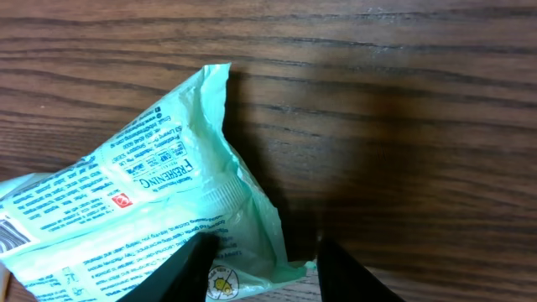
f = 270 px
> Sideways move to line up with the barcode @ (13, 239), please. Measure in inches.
left 3.9 inches
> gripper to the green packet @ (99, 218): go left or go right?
left
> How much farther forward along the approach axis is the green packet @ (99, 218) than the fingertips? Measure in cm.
0.7 centimeters
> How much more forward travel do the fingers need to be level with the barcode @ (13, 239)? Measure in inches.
0.3 inches
